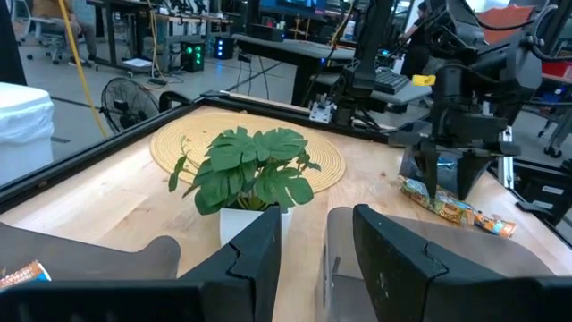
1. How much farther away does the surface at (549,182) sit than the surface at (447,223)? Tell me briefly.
By about 25.0 cm.
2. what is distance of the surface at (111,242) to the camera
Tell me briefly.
Roughly 30.0 cm from the viewpoint.
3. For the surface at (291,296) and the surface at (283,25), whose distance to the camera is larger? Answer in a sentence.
That would be the surface at (283,25).
